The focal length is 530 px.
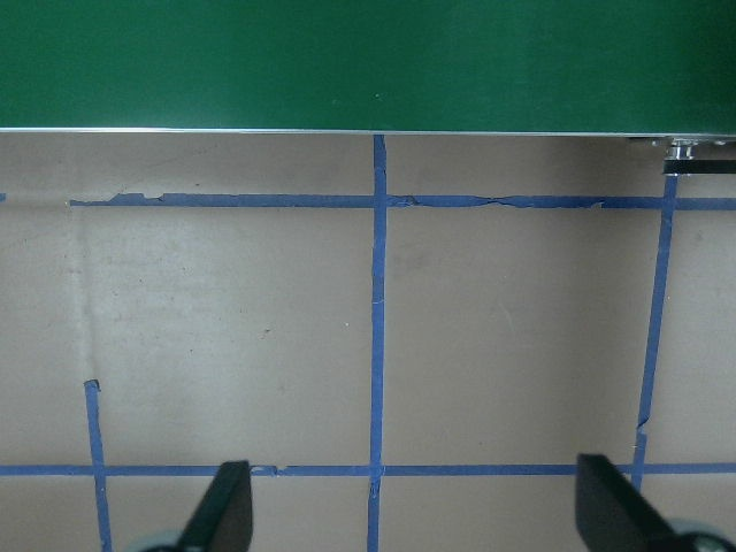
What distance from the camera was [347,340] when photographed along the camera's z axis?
458 mm

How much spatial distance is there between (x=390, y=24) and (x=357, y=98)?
51mm

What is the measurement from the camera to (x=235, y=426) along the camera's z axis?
18.53 inches

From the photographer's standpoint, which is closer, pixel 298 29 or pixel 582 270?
pixel 298 29

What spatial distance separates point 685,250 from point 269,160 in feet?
1.169

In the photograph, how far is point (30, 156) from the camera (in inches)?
16.70

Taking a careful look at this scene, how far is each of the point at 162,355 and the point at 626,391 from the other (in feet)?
1.337

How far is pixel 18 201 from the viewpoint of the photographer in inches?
16.96

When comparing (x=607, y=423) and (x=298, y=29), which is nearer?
(x=298, y=29)

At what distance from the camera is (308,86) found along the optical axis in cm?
34.7

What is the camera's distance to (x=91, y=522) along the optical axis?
1.594ft

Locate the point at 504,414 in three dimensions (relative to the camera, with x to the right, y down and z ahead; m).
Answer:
(0.117, 0.124, 0.474)

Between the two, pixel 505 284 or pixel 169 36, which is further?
pixel 505 284

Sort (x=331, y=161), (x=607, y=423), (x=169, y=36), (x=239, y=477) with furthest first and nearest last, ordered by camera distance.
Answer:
(x=607, y=423)
(x=331, y=161)
(x=169, y=36)
(x=239, y=477)

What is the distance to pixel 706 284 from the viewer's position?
455mm

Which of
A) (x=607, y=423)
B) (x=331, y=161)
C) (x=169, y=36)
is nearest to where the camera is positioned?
(x=169, y=36)

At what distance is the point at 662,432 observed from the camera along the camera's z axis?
480 mm

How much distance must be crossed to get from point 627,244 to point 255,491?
1.286 ft

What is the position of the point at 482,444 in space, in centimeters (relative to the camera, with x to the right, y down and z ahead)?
(9.9, 15.2, 47.9)

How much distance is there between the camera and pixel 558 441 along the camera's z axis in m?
0.480

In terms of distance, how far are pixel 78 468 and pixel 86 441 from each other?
29 mm

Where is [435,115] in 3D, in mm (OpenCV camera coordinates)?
(41, -106, 352)

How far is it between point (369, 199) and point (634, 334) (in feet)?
0.846
